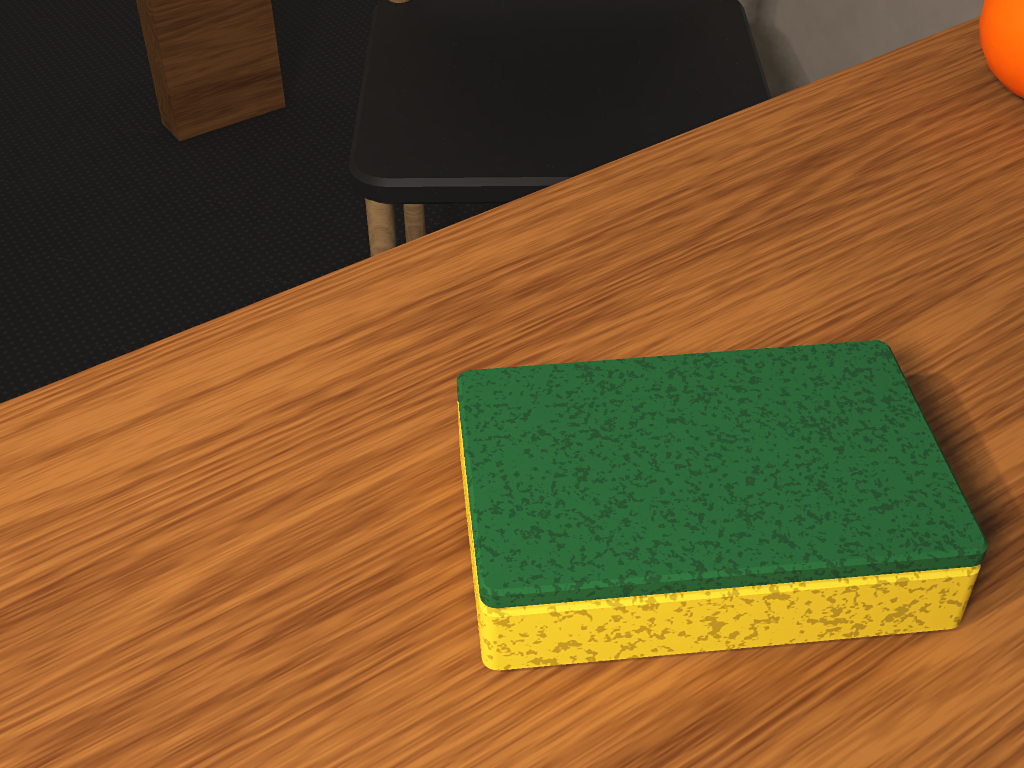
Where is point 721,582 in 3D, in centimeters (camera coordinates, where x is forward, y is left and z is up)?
(27.6, -4.5, -4.2)

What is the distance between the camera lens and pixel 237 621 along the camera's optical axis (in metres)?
0.301

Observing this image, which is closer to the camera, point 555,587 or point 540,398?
point 555,587

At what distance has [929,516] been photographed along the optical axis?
0.937 feet

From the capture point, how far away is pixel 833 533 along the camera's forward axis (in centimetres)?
28.2

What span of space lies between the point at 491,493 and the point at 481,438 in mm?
18

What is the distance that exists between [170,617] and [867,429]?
0.558ft

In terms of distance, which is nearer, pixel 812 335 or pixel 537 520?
pixel 537 520

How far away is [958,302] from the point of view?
1.275 feet

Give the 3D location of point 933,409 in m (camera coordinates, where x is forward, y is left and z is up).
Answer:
(0.354, -0.115, -0.007)

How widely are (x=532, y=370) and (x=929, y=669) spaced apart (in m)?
0.116

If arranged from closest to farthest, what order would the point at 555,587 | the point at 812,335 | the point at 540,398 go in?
the point at 555,587, the point at 540,398, the point at 812,335

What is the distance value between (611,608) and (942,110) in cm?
28.0

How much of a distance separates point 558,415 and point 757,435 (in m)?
0.047

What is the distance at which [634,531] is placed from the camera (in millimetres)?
283

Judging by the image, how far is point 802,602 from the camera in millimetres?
283

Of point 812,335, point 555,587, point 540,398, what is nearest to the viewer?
point 555,587

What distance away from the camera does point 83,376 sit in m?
0.366

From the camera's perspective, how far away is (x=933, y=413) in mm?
353

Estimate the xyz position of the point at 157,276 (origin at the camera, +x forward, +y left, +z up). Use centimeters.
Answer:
(189.9, 52.1, 15.8)

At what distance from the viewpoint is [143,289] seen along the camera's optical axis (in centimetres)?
187.6

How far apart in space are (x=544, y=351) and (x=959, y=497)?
0.420 feet

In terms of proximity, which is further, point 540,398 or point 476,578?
point 540,398
